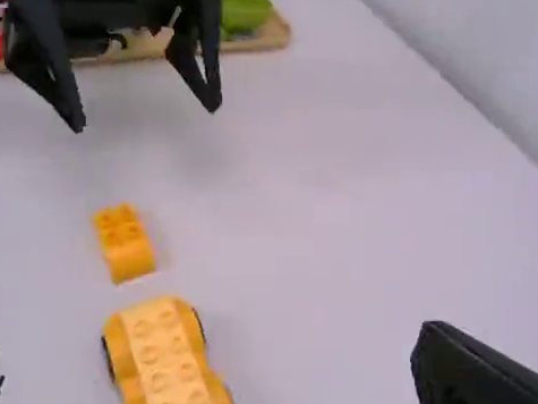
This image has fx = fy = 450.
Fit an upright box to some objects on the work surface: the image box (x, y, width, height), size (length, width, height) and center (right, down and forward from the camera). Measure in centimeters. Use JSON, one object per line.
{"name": "yellow toy block", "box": [93, 204, 62, 81], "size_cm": [5.2, 3.2, 2.2], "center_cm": [-10.6, 3.2, 31.5]}

